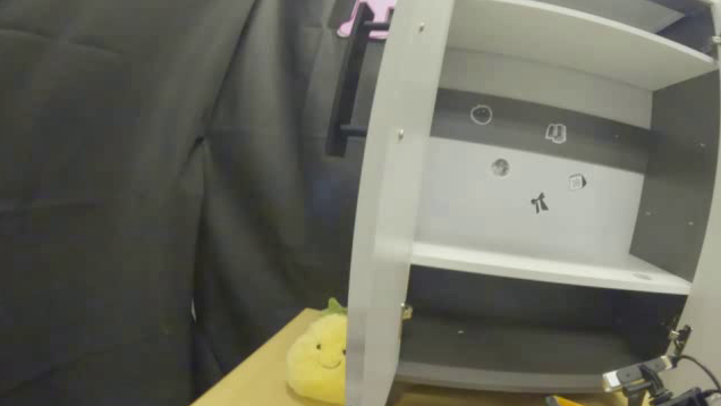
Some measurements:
Measured from the camera, point (291, 243) is 876 mm away.
Of point (373, 319) and the shoe cabinet located at (539, 191), the more remote from the camera is the shoe cabinet located at (539, 191).
As for point (239, 326) and point (544, 22), the farther away is point (239, 326).
A string stretched from point (261, 293) to point (239, 326) would measure 150 mm.
Checking point (261, 293) against point (231, 387), the farther from the camera turns out to be point (261, 293).
